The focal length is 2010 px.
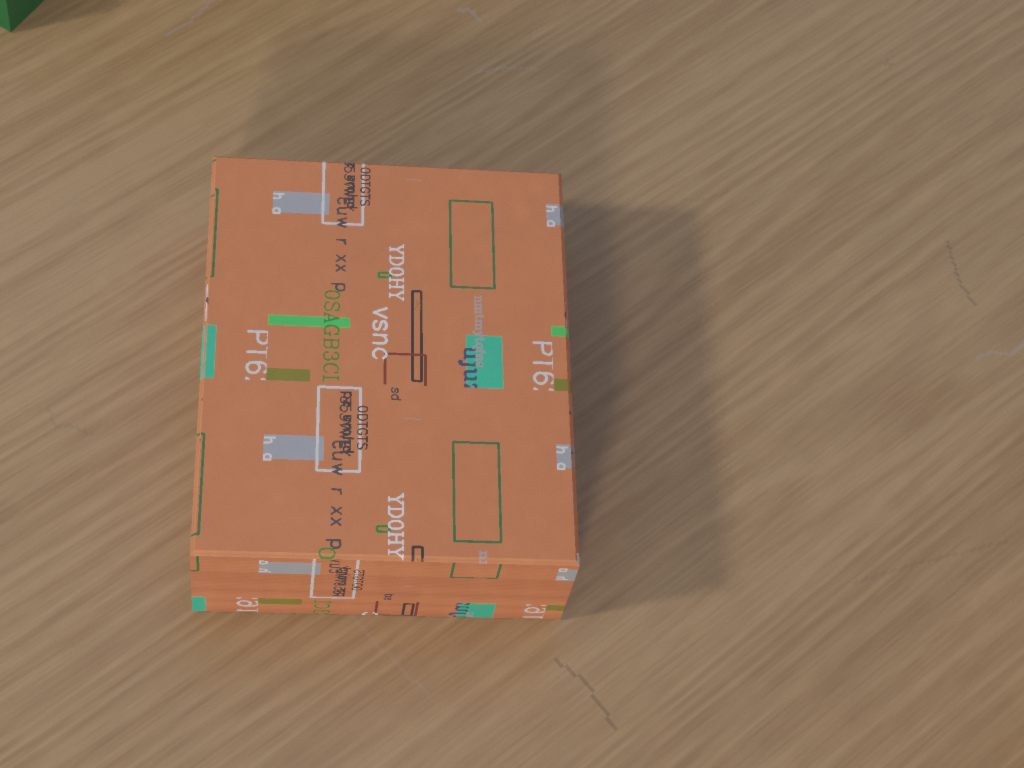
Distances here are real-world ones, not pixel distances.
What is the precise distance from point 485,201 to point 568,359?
39mm

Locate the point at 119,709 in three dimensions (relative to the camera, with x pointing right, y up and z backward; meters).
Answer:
(-0.072, -0.060, -0.368)

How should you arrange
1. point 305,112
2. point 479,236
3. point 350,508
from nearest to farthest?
point 350,508, point 479,236, point 305,112

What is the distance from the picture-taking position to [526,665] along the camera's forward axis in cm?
38.2

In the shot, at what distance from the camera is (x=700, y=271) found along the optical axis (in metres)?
0.431

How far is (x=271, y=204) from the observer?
1.292 feet

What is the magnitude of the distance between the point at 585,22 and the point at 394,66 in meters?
0.047

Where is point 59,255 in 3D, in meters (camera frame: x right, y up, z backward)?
(-0.093, 0.026, -0.413)

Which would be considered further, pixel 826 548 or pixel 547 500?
pixel 826 548

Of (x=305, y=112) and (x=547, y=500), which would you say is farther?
(x=305, y=112)

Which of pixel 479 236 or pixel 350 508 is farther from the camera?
pixel 479 236

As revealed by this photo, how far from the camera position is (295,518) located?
361mm

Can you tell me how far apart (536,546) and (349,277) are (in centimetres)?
6.6

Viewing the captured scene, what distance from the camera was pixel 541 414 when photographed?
1.241 ft

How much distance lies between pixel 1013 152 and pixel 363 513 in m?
0.186

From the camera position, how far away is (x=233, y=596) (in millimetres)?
373

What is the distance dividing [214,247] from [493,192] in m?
0.057

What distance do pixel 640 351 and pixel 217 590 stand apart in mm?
105

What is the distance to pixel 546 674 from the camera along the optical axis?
1.250 ft

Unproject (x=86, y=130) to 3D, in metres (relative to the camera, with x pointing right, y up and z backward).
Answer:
(-0.091, 0.054, -0.429)

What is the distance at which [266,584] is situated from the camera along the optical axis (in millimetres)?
368

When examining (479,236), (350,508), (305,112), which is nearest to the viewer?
(350,508)

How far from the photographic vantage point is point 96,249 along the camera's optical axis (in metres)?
0.415
